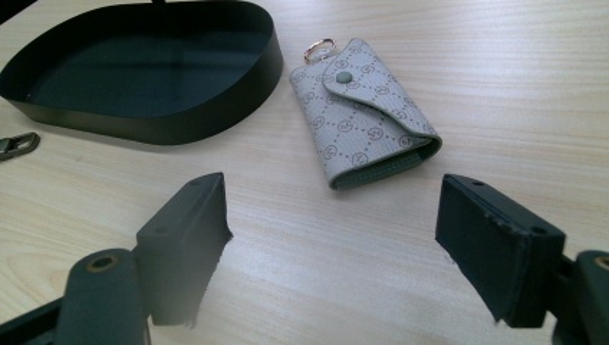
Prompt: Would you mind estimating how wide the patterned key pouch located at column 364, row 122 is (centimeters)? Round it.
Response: Roughly 6 centimeters.

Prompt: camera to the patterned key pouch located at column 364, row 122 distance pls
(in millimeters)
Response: About 179 millimeters.

